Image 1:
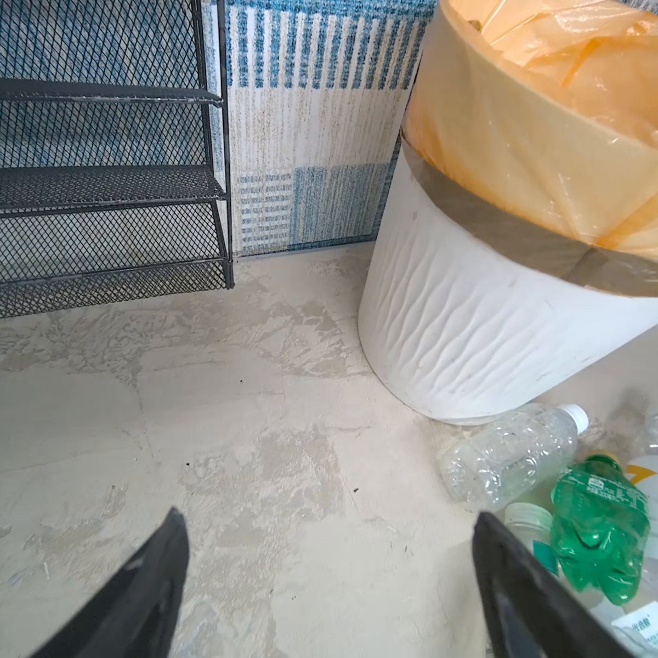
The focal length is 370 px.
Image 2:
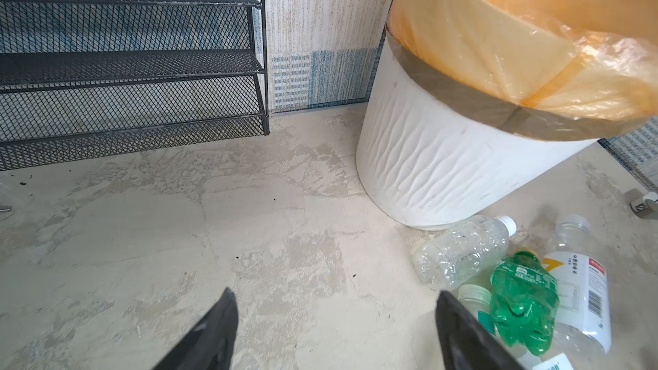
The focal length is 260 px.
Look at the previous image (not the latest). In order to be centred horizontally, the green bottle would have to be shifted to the left.
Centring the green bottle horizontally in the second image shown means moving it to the left.
